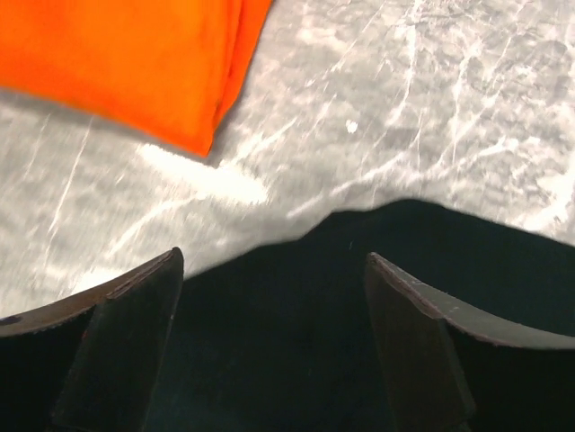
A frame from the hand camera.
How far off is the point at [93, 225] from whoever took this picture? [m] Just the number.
0.196
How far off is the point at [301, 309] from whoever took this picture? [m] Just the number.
0.205
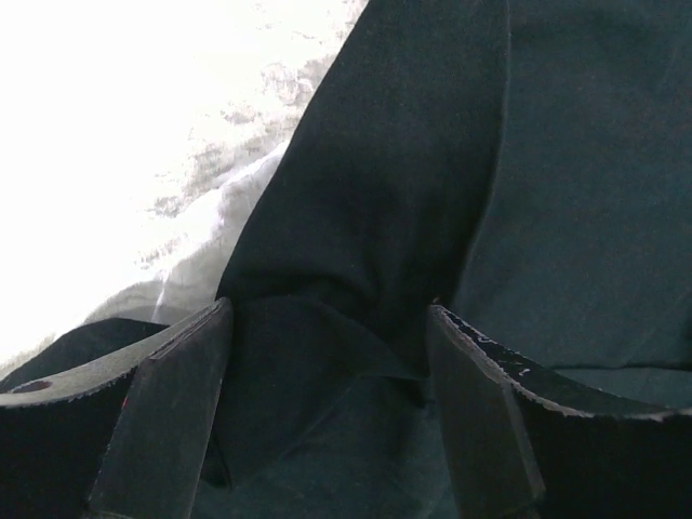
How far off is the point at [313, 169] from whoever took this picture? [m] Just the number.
0.152
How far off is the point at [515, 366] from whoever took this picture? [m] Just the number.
0.090
